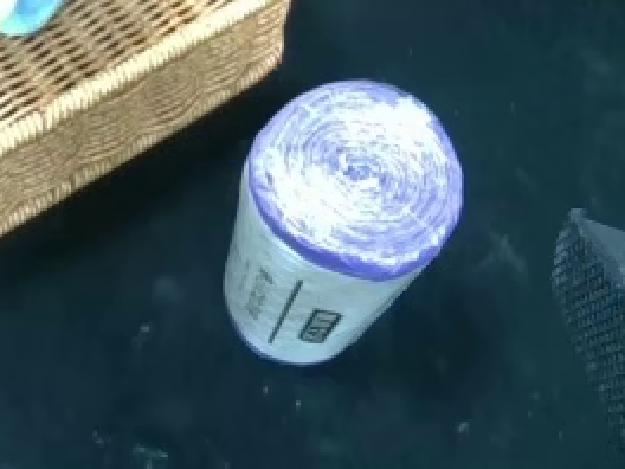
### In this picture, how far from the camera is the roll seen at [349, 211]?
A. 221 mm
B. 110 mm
A.

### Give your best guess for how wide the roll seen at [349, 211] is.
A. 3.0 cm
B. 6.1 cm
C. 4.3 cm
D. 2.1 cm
B.

